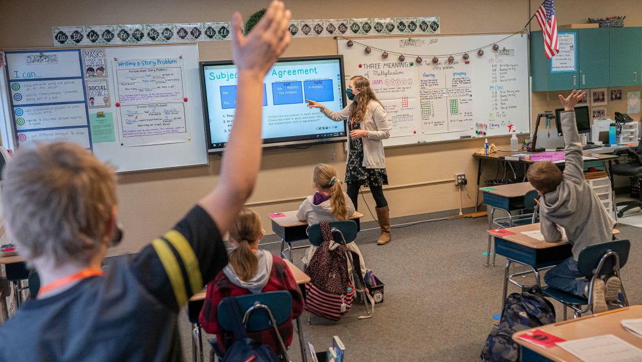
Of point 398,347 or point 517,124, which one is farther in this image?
point 517,124

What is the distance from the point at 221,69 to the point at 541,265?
142 inches

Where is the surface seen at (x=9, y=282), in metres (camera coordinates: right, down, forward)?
(-2.06, 0.67, 3.44)

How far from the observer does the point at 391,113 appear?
5961 mm

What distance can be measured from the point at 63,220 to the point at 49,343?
0.16 meters

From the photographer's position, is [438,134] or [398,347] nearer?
[398,347]

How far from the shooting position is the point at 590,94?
6.78m

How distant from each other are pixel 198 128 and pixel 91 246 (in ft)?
15.7

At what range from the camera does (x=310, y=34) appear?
5.60 meters

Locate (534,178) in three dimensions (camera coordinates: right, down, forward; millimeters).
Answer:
(1179, -16, 2873)

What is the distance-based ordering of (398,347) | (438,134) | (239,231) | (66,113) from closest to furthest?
(239,231) < (398,347) < (66,113) < (438,134)

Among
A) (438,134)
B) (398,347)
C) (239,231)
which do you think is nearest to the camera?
(239,231)

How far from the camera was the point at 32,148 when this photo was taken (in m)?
0.70

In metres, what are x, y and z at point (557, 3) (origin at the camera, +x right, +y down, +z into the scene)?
(2.98, -2.23, 6.55)

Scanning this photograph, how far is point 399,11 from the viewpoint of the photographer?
19.4 ft

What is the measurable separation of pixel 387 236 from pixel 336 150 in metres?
1.11

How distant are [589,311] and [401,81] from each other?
341 cm

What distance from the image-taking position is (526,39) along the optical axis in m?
6.41

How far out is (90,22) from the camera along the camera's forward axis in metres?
4.99

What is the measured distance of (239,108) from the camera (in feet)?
2.56

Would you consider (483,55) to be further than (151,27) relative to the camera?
Yes

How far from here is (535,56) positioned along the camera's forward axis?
6367 mm

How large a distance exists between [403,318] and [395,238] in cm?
210
